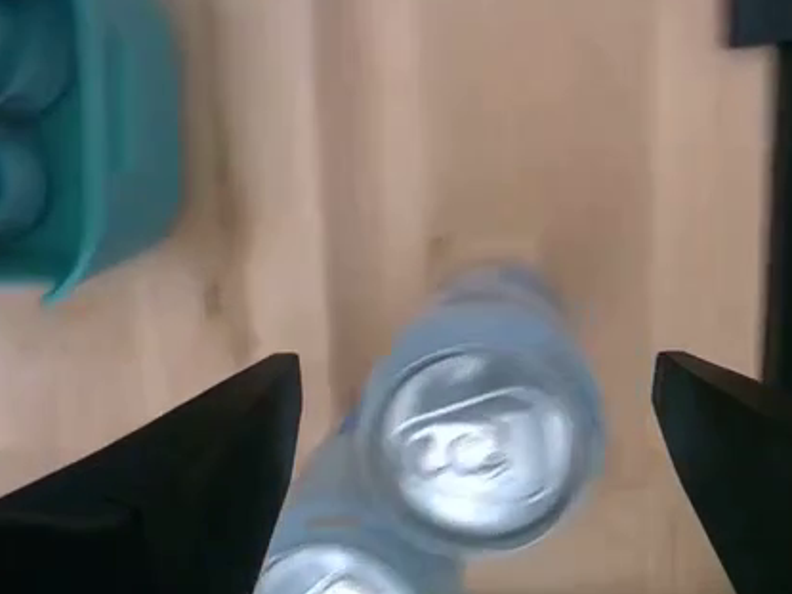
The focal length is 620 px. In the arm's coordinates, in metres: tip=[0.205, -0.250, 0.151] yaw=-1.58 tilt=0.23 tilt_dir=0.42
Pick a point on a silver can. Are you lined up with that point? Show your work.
Silver can: at (479, 436)
Spot straight below the gripper: (485, 329)
Offset right in the picture ≈ -0.001 m
Offset up in the picture ≈ -0.026 m
Picture right, in the arm's axes = (cos(yaw), sin(yaw)) = (cos(-1.58), sin(-1.58)) = (-0.009, -1.000)
Picture up, in the arm's axes = (-sin(yaw), cos(yaw)) = (1.000, -0.009)
Move = offset right * picture right + offset up * picture up = -0.001 * (-0.009, -1.000) + (-0.026) * (1.000, -0.009) = (-0.026, 0.001) m
New position = tip + move = (0.205, -0.250) + (-0.026, 0.001) = (0.179, -0.249) m
Distance to move = sqrt((-0.026)^2 + 0.001^2) = 0.026 m
Lined up (within 0.02 m)? 0.026 >= 0.02, so no
